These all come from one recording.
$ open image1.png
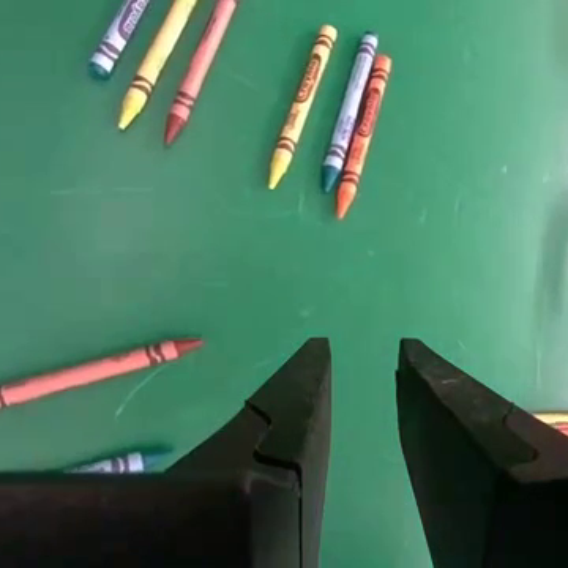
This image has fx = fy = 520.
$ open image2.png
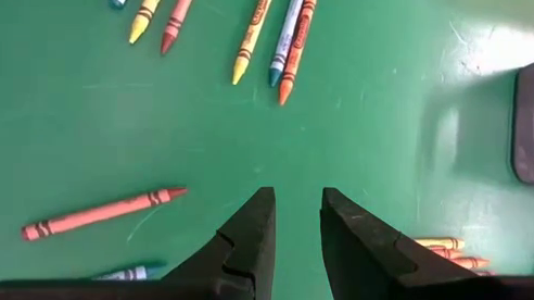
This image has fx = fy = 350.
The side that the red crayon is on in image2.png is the left.
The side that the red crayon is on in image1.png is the left.
